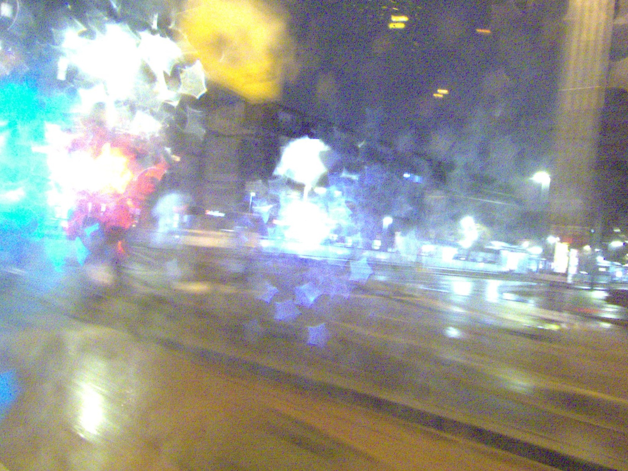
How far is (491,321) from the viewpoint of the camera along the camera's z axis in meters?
8.98

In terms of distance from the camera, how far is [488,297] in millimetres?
16709

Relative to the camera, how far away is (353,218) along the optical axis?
60.8 m

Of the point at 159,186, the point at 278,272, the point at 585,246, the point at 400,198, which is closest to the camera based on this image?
the point at 278,272

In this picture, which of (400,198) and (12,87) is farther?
(400,198)

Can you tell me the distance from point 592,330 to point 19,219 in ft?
46.8

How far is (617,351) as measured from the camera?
7.20m

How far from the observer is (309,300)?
4689mm

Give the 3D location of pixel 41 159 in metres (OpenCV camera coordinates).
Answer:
(-23.89, -6.37, 34.04)

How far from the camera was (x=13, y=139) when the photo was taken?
32.7 meters

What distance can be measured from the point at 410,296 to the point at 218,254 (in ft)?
27.9

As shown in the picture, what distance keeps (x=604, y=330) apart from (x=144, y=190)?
40.0m

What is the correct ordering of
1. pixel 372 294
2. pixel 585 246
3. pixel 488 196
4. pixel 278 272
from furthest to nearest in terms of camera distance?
pixel 488 196, pixel 585 246, pixel 372 294, pixel 278 272

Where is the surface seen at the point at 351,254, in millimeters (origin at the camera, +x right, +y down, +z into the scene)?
(2573, 1298, 26928)

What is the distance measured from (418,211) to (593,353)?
6541 centimetres

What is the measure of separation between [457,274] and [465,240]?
1594 inches

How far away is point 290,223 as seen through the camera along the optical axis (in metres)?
54.0

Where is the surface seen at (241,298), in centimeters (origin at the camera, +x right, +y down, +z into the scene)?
(-142, 118, 748)

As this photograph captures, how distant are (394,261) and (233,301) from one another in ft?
77.3

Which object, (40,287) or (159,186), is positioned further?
(159,186)

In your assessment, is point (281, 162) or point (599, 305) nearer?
point (599, 305)

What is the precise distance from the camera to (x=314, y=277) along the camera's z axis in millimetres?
4682

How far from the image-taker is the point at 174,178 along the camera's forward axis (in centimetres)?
4487
